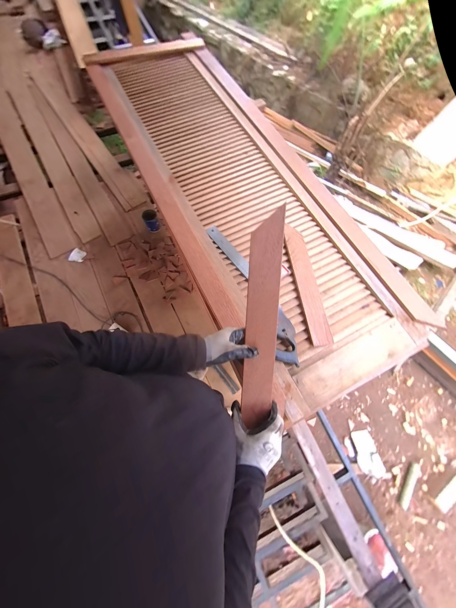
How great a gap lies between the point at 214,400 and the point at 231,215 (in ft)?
2.101

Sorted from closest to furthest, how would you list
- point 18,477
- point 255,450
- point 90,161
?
point 18,477 → point 255,450 → point 90,161

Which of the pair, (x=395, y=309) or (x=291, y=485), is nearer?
(x=395, y=309)

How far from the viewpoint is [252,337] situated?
0.418 meters

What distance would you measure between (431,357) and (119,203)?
9.778 feet

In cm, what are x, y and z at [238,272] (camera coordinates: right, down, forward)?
(3.6, -10.7, 67.8)

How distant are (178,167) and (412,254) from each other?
253.8 cm

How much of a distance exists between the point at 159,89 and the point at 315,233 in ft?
3.340

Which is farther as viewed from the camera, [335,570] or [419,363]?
[419,363]

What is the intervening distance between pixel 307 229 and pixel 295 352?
1.488 ft

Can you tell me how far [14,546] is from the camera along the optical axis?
0.166 m

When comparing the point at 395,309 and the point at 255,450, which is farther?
the point at 395,309

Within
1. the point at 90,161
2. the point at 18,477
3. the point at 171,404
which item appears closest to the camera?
the point at 18,477

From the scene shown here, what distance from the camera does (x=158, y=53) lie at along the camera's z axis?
1.008 m

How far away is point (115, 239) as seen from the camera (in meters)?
1.535

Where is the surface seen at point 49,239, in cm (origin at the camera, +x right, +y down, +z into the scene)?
(-137.1, -49.4, 154.2)

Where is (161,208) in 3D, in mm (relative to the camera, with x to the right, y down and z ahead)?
(-241, -347, 732)

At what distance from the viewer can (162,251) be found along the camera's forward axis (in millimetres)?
1507

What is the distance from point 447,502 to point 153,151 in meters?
3.037

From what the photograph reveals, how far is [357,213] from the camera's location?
6.828 feet

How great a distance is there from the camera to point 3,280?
57.09 inches

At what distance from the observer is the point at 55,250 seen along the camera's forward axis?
4.934 feet

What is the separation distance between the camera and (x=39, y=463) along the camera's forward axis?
0.189 m
